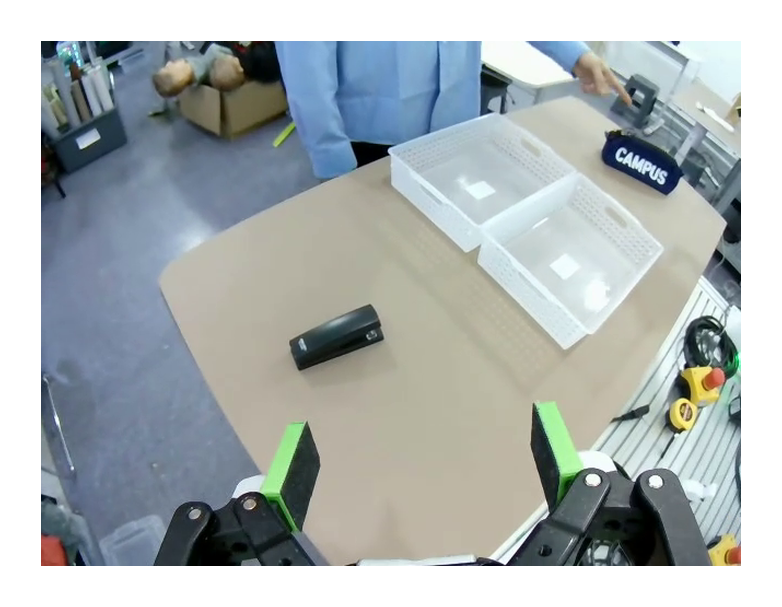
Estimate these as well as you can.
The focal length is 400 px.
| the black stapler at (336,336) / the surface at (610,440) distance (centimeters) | 52.1 |
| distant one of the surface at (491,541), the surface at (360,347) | surface at (360,347) |
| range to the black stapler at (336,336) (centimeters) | 47.7 |
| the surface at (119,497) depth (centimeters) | 109.0 |
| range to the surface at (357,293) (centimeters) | 56.2 |
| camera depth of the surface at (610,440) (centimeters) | 61.5 |
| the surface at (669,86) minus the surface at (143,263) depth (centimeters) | 105.9 |
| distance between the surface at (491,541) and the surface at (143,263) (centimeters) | 187.1 |
